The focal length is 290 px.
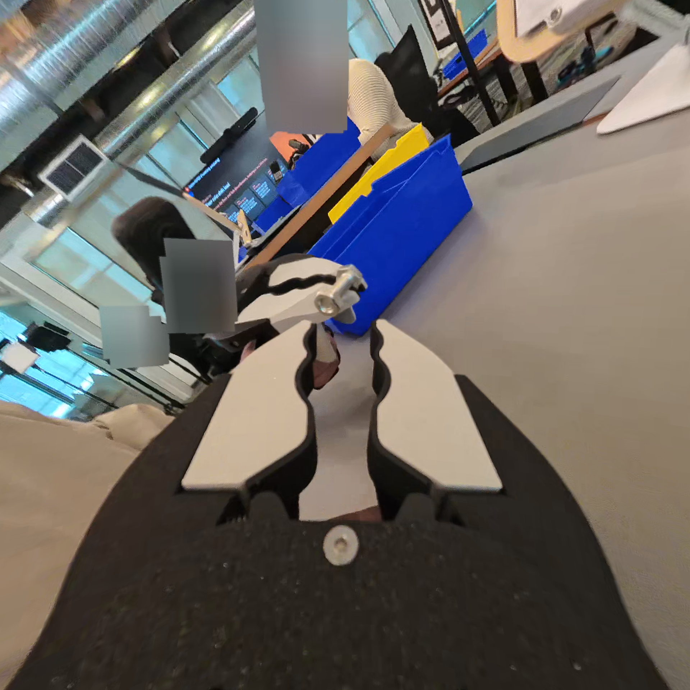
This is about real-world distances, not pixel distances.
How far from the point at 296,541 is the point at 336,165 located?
1.116 metres

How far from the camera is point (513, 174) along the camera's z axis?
41.7 centimetres

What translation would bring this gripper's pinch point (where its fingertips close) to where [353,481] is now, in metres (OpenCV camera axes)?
(0.008, 0.123, 0.098)

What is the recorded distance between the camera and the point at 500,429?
7.5cm

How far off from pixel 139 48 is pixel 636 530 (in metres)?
5.264

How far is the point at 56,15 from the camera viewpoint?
214.6cm

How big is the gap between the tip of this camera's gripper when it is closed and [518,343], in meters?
0.154

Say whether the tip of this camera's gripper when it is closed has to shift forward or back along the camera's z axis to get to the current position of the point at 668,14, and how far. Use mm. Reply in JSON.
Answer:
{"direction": "forward", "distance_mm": 133}

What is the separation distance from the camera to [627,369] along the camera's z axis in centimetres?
16.1

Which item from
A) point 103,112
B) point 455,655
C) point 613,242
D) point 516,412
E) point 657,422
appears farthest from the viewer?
point 103,112

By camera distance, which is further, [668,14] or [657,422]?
[668,14]

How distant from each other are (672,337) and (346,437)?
0.237 m

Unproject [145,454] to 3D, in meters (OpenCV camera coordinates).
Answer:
(-0.047, 0.026, 0.068)

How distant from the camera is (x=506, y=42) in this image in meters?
0.314

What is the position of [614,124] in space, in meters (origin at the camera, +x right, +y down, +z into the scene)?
(0.297, -0.243, 0.320)

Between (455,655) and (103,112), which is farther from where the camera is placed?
(103,112)

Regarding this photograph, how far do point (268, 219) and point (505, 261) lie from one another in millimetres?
1494

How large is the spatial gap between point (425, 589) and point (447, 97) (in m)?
3.330

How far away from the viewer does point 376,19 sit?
4760 mm

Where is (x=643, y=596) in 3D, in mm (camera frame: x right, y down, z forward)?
(112, 94, 109)

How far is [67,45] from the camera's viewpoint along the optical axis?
7.206ft

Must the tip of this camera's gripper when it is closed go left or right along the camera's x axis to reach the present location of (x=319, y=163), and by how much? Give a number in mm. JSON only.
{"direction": "left", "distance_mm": 83}

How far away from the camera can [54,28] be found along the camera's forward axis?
2145 millimetres

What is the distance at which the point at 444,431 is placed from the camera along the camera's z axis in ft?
0.244

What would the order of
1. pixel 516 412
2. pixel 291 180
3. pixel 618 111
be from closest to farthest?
pixel 516 412, pixel 618 111, pixel 291 180

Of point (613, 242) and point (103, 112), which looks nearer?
point (613, 242)

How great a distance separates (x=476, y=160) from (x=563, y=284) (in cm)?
46.0
